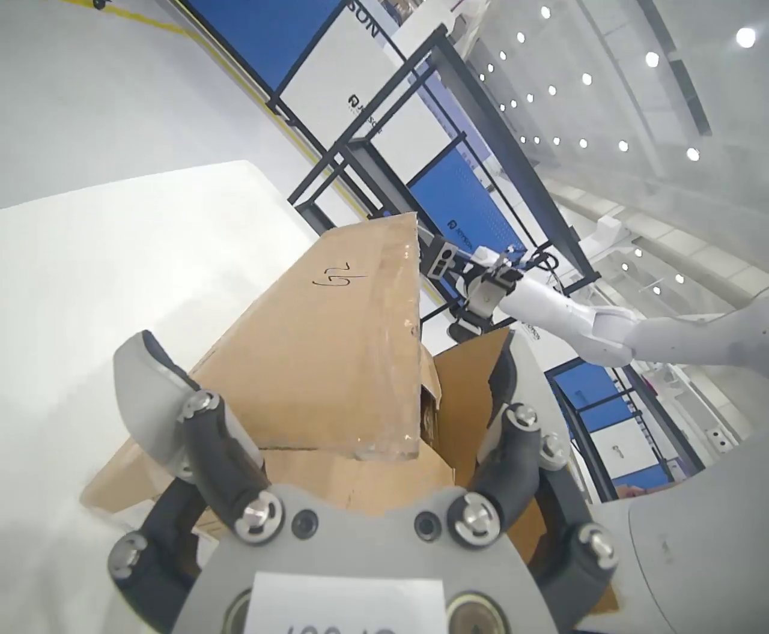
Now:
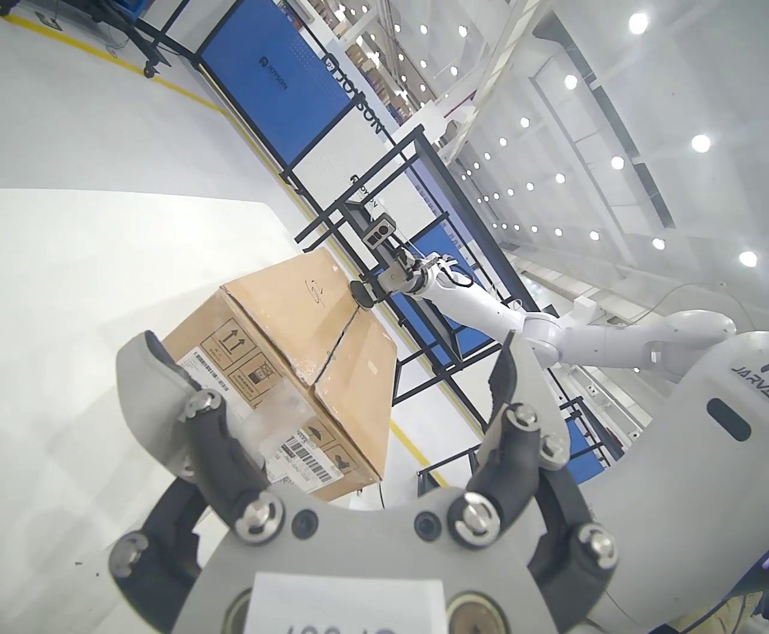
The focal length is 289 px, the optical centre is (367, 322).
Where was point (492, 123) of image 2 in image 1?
[508, 15]
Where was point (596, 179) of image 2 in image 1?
[629, 79]
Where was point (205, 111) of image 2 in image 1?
[167, 38]
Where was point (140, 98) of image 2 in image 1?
[90, 37]
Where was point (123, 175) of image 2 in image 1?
[84, 136]
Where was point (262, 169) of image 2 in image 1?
[244, 99]
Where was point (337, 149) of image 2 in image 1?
[327, 64]
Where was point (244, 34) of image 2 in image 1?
out of view
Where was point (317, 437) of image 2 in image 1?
hidden
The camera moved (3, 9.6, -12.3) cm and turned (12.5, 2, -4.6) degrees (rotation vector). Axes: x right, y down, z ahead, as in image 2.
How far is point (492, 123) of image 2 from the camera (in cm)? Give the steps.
In image 1: (508, 15)
Lens distortion: too large to triangulate
Depth by eye ≈ 545.0 cm
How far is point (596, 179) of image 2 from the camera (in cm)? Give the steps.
In image 1: (629, 79)
Lens distortion: too large to triangulate
Depth by eye ≈ 479.8 cm
